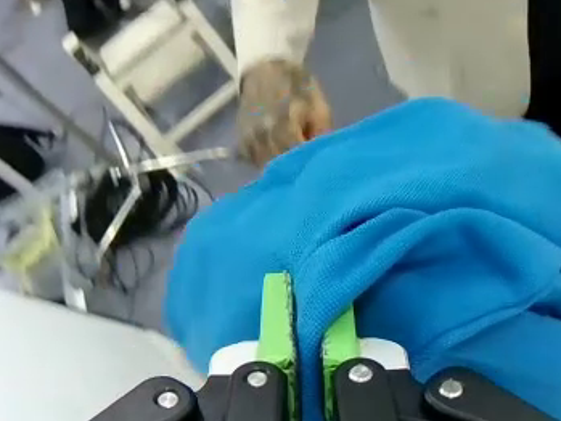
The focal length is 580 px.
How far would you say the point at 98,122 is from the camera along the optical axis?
8.018 ft

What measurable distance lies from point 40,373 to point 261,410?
1200 mm

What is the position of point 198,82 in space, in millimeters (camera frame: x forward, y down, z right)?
(2276, -503, -332)

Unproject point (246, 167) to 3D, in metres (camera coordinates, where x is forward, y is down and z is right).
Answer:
(2.025, -0.146, -0.118)

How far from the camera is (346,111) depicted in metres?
1.936

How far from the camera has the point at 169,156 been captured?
2.067 meters

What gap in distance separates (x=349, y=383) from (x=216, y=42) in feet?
6.263

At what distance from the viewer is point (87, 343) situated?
1451 millimetres

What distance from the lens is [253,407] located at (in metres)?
0.098

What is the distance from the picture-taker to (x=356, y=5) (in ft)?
7.002

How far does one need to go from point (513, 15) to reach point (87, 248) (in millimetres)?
1820

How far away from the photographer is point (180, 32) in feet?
6.570

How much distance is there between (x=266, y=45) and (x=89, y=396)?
94.4cm

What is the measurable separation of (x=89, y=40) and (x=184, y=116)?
35.44 inches

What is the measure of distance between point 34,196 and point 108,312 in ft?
2.019

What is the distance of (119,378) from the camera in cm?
138.3

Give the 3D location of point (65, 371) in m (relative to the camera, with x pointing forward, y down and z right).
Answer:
(1.219, 0.366, -0.483)

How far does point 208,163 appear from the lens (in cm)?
210.1
